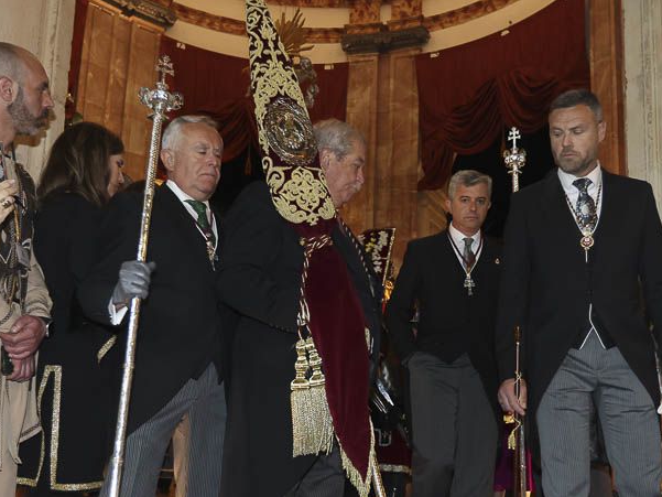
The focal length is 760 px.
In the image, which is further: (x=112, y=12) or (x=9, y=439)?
(x=112, y=12)

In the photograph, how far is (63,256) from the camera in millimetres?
2707

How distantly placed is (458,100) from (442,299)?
22.9ft

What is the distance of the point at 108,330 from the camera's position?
8.58 ft

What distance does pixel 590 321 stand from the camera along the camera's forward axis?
8.47ft

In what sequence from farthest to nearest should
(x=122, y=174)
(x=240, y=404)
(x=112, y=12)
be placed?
1. (x=112, y=12)
2. (x=122, y=174)
3. (x=240, y=404)

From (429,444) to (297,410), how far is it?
56.7 inches

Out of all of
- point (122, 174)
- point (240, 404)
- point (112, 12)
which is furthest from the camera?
point (112, 12)

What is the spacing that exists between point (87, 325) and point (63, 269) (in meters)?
0.22

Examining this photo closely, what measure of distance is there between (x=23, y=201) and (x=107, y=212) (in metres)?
0.27

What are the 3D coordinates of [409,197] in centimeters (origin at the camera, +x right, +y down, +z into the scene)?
(110, -69, 1072)

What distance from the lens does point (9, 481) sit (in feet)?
7.88

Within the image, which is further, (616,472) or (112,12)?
(112,12)

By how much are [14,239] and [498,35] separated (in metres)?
8.55

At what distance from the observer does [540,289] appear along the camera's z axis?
273cm

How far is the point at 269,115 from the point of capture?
2.51 m

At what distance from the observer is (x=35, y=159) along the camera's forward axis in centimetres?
348

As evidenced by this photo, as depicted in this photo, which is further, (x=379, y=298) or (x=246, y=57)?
(x=246, y=57)

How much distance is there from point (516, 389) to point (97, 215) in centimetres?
161

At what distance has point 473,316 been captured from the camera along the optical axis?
3.72 m

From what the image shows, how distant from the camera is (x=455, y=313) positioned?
3725 millimetres

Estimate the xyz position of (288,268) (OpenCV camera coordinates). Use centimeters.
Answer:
(-13, 7, 245)

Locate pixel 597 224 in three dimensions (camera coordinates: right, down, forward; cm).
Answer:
(96, -9, 272)
